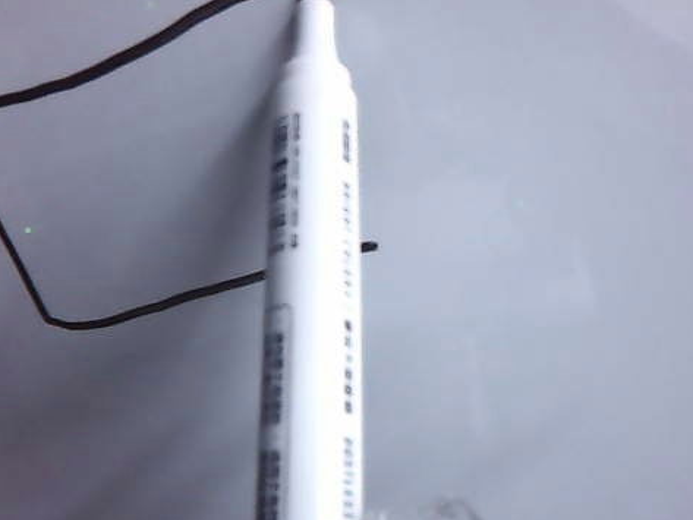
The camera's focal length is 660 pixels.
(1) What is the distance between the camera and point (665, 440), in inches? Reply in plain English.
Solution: Point (665, 440) has a depth from the camera of 7.0 inches.
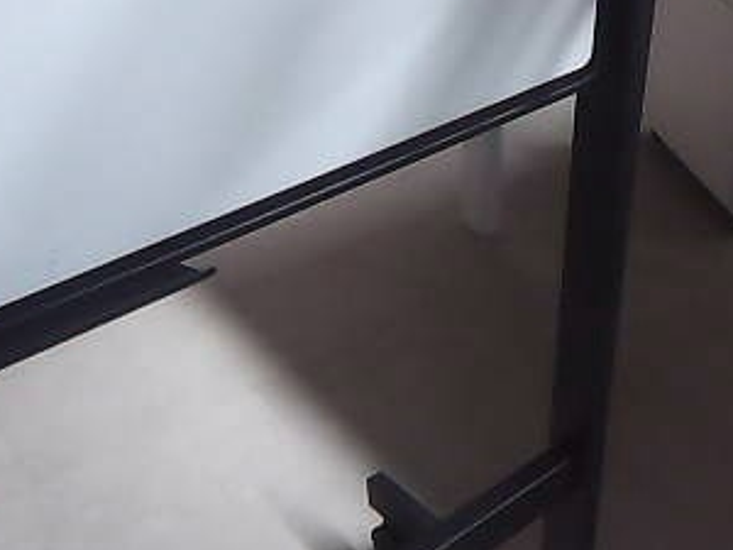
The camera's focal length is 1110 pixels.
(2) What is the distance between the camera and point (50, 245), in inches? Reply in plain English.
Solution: Point (50, 245) has a depth from the camera of 19.8 inches.
